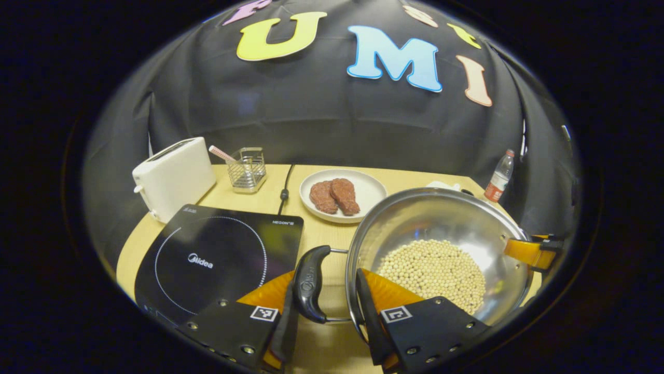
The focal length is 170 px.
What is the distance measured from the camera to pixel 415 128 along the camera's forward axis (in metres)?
0.501

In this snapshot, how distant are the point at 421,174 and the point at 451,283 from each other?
0.479 metres

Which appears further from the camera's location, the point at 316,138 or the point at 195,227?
the point at 316,138

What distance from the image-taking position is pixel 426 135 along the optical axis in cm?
51.3

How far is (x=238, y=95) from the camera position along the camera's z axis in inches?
16.76

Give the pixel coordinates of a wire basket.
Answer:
(248, 169)

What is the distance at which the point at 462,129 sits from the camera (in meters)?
0.467

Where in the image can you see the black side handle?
[309,283]

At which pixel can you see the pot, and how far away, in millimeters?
(441, 228), 225 millimeters

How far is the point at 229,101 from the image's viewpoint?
43.2 cm

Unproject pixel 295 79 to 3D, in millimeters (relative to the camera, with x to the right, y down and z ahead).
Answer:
(-121, -417, 420)

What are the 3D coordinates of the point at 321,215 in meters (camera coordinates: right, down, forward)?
(-0.021, 0.054, 0.323)

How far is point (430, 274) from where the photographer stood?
170mm

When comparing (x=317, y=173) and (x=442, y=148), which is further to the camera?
(x=442, y=148)

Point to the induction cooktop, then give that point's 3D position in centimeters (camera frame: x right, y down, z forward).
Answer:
(220, 259), at (-15.5, 10.8, 17.4)

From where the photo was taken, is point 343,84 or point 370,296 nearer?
point 370,296

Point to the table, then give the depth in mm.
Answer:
[321,236], 304 mm

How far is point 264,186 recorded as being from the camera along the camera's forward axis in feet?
1.464

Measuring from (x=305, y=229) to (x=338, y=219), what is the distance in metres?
0.069

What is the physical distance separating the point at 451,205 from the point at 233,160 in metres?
0.482

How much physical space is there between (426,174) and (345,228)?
430 millimetres

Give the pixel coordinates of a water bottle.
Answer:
(497,176)

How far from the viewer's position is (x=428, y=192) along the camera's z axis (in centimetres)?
21.4
